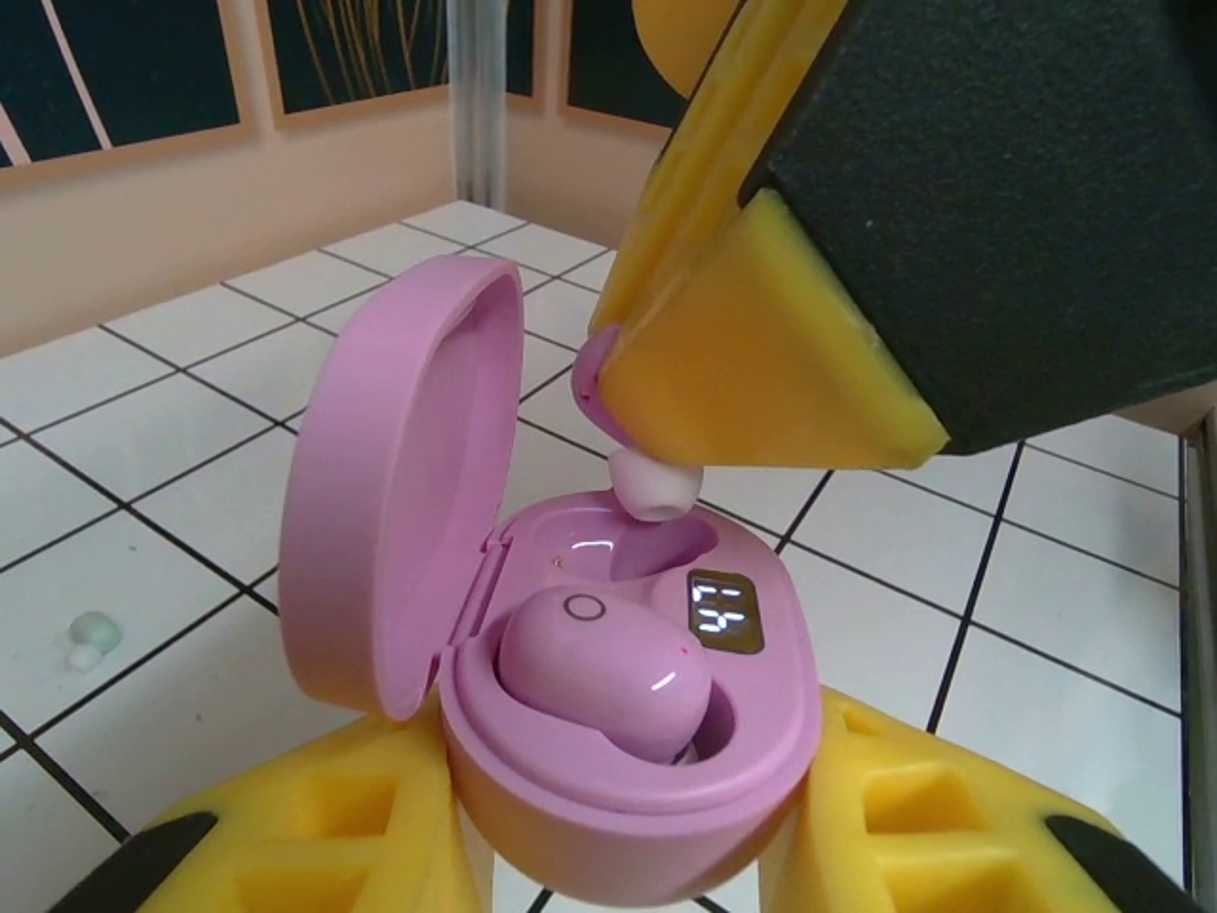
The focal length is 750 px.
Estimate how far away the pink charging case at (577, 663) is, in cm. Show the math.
Physical size: about 5.6 cm
Edge pixels: (319, 381), (752, 855)
Apparent size = sqrt((752 - 319)^2 + (855 - 381)^2) = 642 px
Distance from the camera = focal length * physical size / apparent size = 750 * 5.6 / 642 = 6.5 cm
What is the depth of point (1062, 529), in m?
0.451
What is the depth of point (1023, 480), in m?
0.489
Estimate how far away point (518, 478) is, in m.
0.446
